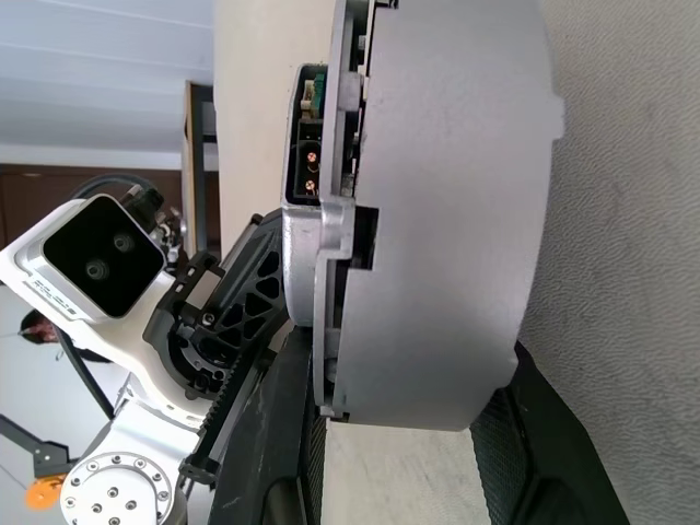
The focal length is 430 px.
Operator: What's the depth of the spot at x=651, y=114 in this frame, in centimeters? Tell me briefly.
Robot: 8.6 centimeters from the camera.
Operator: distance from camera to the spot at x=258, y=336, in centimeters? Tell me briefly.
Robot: 14.6 centimeters or so.
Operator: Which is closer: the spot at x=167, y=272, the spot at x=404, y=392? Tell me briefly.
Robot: Should be the spot at x=404, y=392.
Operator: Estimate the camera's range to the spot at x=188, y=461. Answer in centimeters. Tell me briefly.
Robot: 13.8 centimeters, roughly.
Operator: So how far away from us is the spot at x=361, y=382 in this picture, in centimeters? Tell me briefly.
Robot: About 6.7 centimeters from the camera.
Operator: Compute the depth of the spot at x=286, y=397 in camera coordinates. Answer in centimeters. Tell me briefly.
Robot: About 6.6 centimeters.
